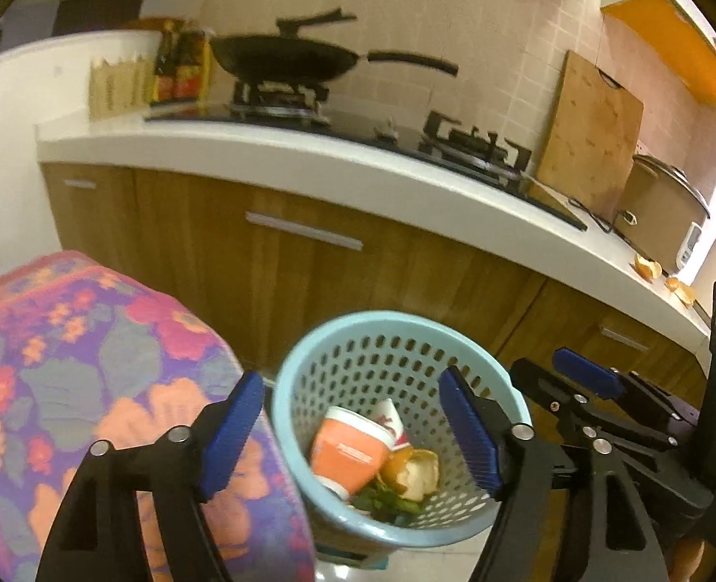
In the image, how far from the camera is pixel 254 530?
0.116 m

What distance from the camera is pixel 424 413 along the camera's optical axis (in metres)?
0.424

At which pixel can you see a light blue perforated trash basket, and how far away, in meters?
(304, 364), 0.298 meters

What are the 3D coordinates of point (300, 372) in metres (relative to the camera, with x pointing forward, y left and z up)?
(0.288, 0.058, -0.081)

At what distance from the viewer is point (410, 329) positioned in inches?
14.90

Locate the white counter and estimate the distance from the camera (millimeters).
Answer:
(304, 155), 280 millimeters

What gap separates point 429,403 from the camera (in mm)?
414

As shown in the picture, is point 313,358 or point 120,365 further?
point 313,358

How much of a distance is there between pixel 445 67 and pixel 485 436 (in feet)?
1.963

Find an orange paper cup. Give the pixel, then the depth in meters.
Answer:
(348, 454), 0.341 meters

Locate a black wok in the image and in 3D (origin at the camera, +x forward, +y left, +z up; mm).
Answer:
(285, 60), at (409, 128, 415)

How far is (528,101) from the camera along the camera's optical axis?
62.2 cm

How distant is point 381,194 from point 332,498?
0.274 metres

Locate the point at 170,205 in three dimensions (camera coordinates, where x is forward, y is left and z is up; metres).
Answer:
(0.360, 0.271, 0.126)

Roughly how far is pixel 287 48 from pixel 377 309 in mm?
465

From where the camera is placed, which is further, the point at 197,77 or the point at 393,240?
the point at 197,77

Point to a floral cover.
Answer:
(85,364)

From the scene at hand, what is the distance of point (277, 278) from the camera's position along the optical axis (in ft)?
1.315

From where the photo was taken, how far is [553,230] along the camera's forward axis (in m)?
0.273

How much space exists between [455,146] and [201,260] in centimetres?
47.9

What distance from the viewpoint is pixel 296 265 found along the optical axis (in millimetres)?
382

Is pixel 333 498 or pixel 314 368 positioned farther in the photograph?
pixel 314 368

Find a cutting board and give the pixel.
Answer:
(586,131)
